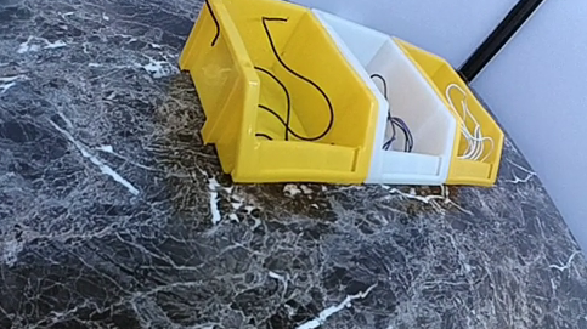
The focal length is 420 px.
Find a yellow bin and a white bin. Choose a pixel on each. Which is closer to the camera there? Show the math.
Yellow bin: at (236, 91), depth ≈ 26.6 cm
White bin: at (415, 101), depth ≈ 41.4 cm
Comparison: 26.6 < 41.4
Closer to the camera: yellow bin
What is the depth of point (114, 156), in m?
0.27
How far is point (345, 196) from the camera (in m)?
0.36
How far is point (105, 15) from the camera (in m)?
0.36
